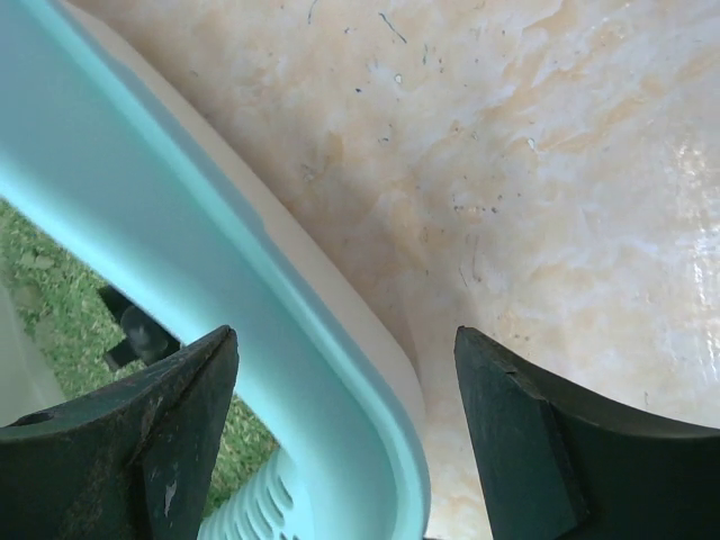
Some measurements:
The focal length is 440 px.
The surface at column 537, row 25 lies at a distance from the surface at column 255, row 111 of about 7 in.
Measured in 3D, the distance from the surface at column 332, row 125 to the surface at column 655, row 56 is 7 in.
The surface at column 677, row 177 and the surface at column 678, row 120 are 1 in apart.
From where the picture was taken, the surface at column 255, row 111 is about 12 in away.
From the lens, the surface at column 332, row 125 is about 11 in away.
